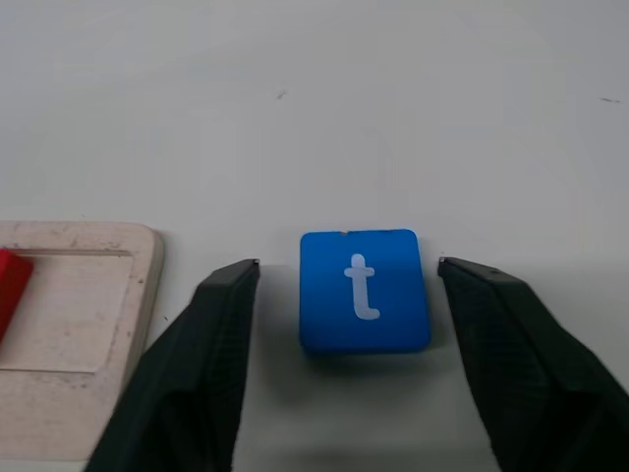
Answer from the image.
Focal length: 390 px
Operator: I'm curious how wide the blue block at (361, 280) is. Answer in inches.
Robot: 1.3
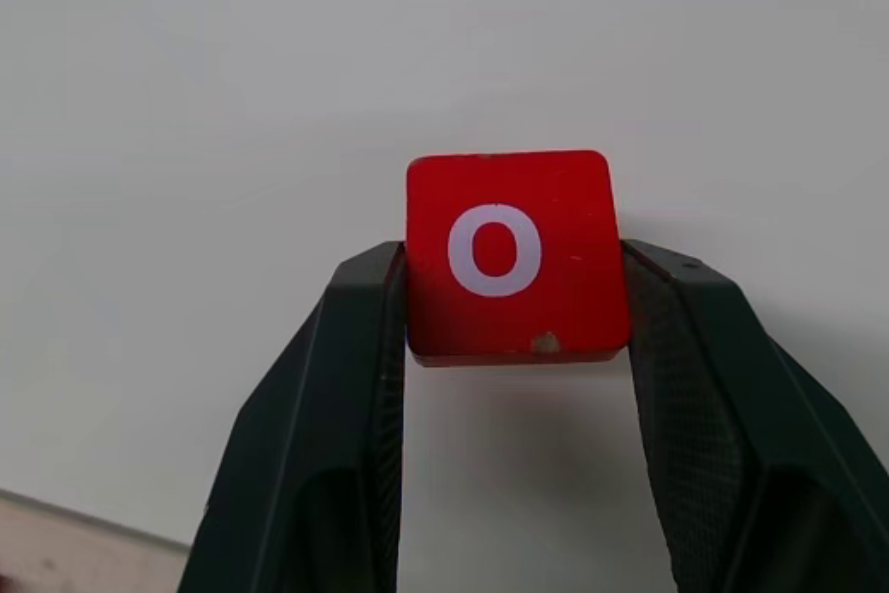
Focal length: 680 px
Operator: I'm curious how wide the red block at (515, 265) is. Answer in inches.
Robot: 1.2
